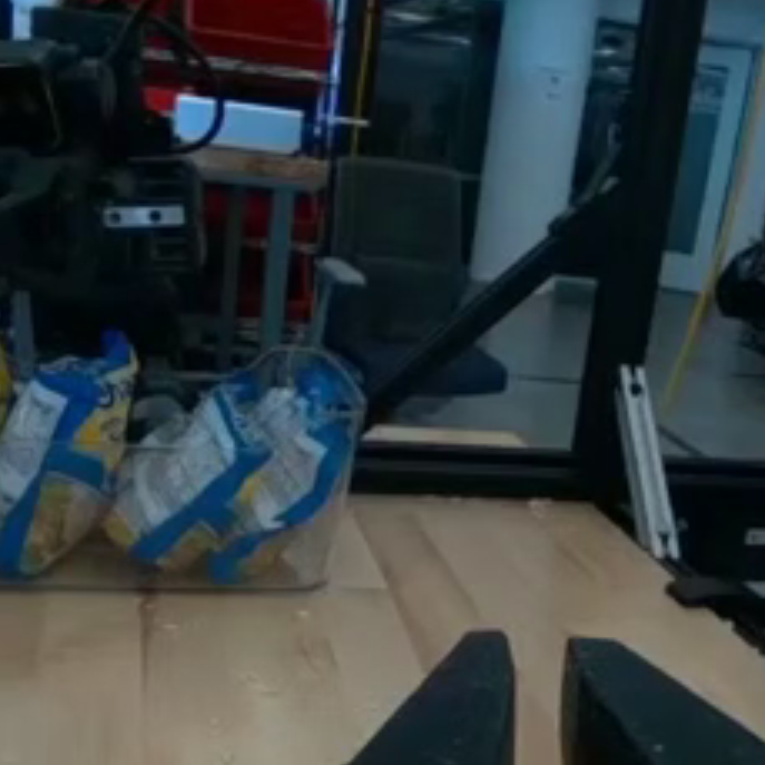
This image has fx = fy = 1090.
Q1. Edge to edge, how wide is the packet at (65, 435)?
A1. 0.06 m

